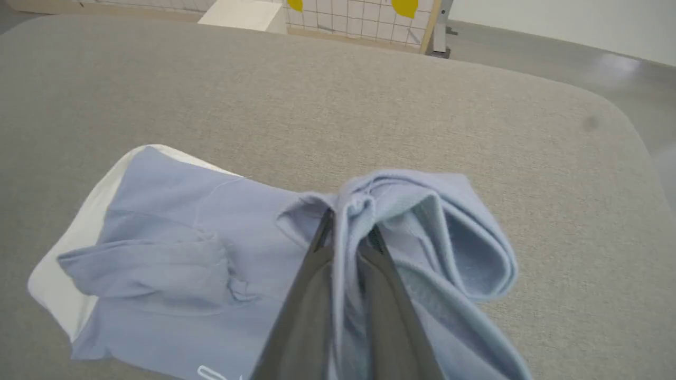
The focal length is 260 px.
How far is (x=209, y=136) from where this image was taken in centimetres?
29.3

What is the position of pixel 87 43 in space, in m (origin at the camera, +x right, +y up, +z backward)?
(-0.393, 0.229, -0.386)

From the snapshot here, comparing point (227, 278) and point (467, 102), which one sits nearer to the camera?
point (227, 278)

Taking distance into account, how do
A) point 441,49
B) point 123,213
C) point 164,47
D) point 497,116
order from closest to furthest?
point 123,213
point 497,116
point 164,47
point 441,49

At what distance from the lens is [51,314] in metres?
0.220

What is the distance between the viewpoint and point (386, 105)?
1.063 ft

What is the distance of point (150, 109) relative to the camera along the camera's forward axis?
0.312 m

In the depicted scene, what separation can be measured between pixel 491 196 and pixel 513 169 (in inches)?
1.91

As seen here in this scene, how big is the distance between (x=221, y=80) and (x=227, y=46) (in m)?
0.081

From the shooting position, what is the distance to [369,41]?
0.867 metres

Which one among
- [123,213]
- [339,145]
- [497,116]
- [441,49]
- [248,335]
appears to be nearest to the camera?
[248,335]

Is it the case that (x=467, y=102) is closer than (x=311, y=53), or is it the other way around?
(x=467, y=102)

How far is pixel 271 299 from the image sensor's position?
201mm

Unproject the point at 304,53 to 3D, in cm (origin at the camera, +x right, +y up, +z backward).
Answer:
(-5.0, 19.8, -37.7)

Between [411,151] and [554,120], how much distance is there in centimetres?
20.4

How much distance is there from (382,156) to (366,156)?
0.057 feet

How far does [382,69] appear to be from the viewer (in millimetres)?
364

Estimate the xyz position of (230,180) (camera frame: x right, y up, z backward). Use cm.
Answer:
(-10.3, 0.8, -24.9)

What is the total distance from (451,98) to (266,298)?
1.035ft

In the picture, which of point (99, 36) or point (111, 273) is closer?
point (111, 273)

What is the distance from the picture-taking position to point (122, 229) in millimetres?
214

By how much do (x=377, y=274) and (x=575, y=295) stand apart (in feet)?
0.889

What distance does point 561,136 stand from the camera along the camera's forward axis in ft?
1.033
